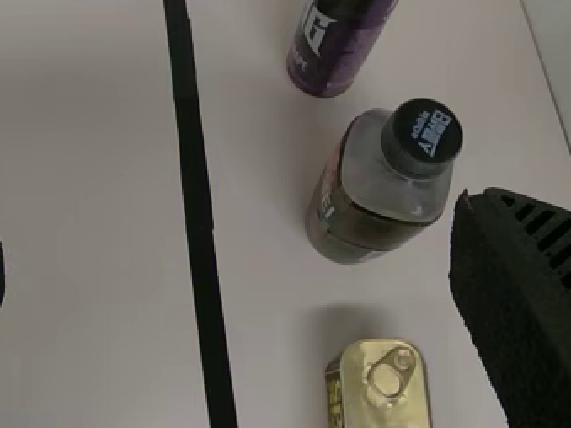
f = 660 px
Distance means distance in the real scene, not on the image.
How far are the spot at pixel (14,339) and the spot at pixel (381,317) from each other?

24.9 centimetres.

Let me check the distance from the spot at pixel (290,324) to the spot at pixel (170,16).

26.2 centimetres.

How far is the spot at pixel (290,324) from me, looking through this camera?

46.6 centimetres.

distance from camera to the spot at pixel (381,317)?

47.9 centimetres.

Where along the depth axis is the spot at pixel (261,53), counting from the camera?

52.9 centimetres.

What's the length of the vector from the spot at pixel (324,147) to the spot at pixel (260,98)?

6.3 centimetres.

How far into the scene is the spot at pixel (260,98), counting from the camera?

51.6 centimetres.

